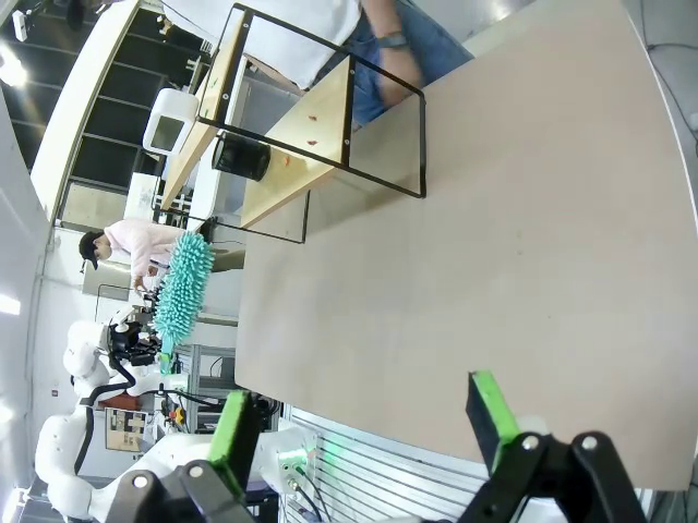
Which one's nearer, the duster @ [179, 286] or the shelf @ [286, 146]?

The shelf.

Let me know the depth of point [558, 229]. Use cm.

40.7 centimeters.

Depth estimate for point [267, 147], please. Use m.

0.770 meters.

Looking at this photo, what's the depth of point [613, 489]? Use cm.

6.8 centimeters.

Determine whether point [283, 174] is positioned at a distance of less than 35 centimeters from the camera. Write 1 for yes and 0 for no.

0

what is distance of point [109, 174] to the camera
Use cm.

490.7 centimeters.

